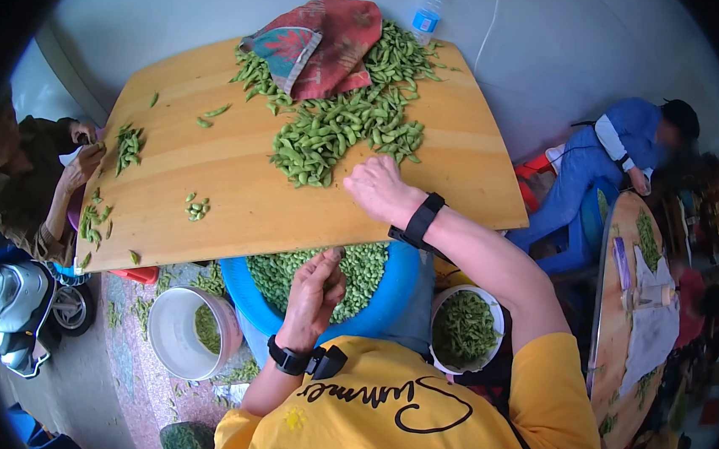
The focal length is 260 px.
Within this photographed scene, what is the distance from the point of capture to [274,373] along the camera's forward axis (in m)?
0.290

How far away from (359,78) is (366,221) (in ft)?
0.939

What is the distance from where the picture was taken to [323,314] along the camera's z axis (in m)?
0.323

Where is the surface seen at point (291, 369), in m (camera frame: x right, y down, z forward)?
(-0.089, 0.183, 0.287)

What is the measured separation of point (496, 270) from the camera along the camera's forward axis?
0.247 m

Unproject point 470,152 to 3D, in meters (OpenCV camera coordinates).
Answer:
(0.223, -0.150, 0.480)

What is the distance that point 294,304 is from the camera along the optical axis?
301mm

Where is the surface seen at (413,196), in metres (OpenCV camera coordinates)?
(0.064, -0.034, 0.306)

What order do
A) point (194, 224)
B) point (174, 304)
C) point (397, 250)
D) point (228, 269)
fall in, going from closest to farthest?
point (194, 224) < point (228, 269) < point (397, 250) < point (174, 304)

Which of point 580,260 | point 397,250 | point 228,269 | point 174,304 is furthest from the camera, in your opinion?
point 580,260

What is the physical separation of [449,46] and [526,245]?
1.027m

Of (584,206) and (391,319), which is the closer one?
(391,319)

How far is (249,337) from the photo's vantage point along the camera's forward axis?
516mm

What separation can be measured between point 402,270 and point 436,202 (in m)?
0.297

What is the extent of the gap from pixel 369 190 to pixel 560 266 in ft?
3.641

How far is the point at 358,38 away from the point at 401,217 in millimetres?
417

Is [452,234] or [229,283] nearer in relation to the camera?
[452,234]

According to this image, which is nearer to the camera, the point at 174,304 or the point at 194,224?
the point at 194,224

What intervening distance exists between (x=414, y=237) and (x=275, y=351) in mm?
228

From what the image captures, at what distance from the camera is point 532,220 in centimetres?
106.9

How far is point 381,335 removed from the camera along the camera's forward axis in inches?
19.35

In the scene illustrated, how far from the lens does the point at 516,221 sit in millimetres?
454

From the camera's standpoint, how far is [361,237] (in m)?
0.402
